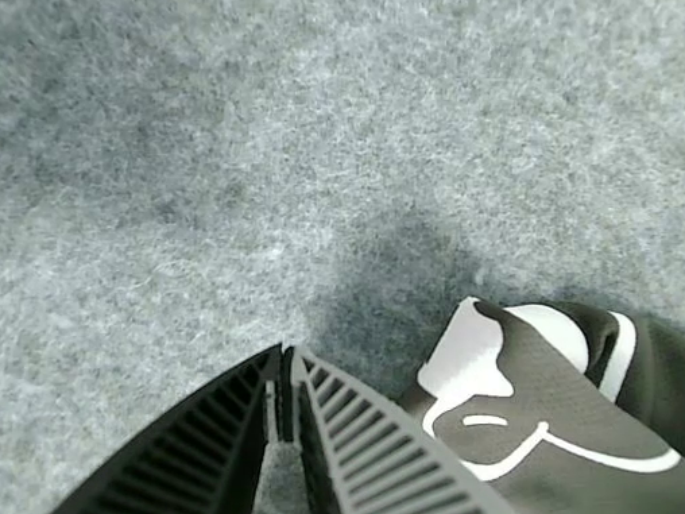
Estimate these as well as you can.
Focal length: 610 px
depth from camera for pixel (526, 89)
Use cm. Leave out the unit.

16.1

Tell me the distance from the viewpoint to pixel (211, 259). Use cm. Leave out the unit.

15.7

Between pixel (139, 120) and pixel (60, 143), how far is it? Use cm. Leave out the unit.

2.0

Is pixel (513, 262) nearer than 40 centimeters to the camera or not? (yes/no)

yes

How far away does pixel (84, 30) sit from the point where this was shot? Use cm. Leave out the unit.

14.7

Estimate depth: pixel (550, 194). Use cm. Leave out the unit.

16.5

Along the viewing direction, how far away is pixel (60, 143)? Use cm. Leave out the unit.

14.9

